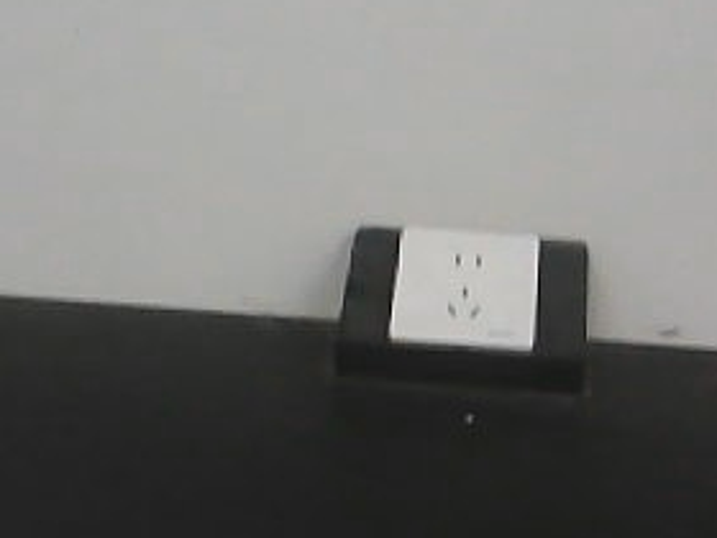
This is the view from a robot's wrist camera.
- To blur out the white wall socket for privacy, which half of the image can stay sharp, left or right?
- left
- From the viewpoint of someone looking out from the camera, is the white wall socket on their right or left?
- right
